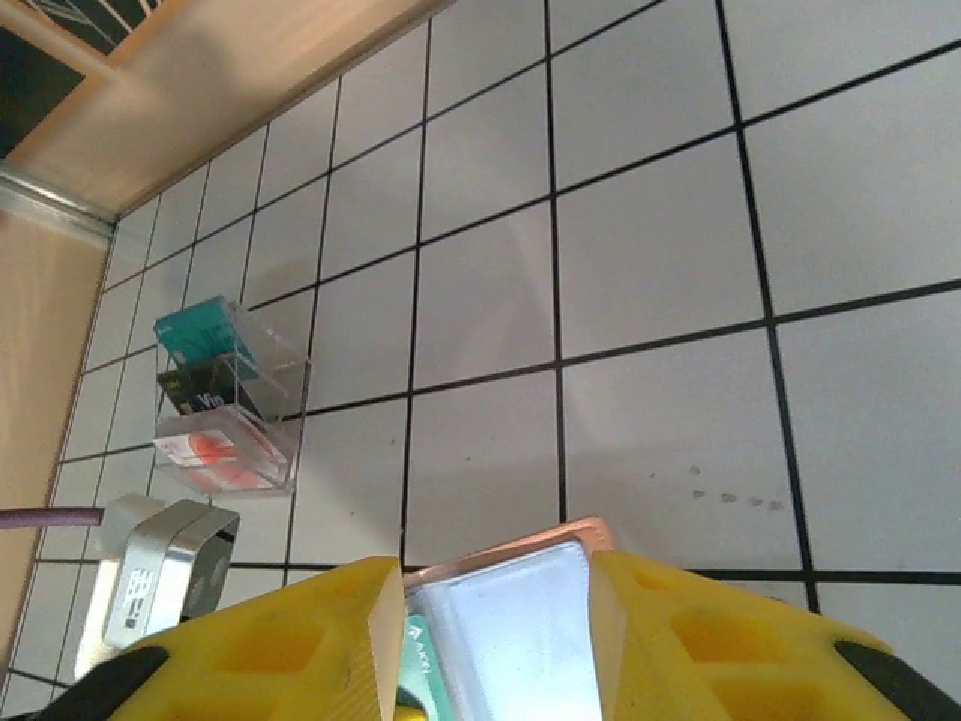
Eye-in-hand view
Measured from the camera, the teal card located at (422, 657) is 23 cm away.
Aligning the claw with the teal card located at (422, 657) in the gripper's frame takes 2 cm to the left and 13 cm down.
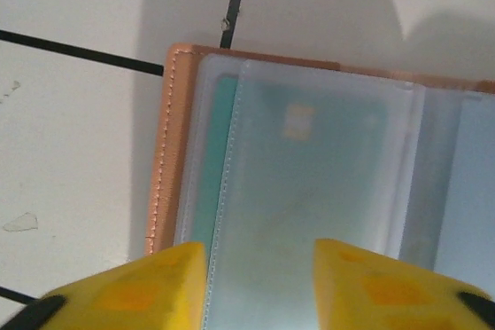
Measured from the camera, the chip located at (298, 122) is 11 cm away.
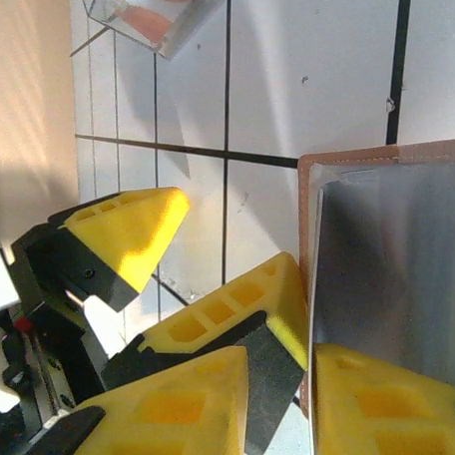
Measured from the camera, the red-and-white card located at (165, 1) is 20 cm away.
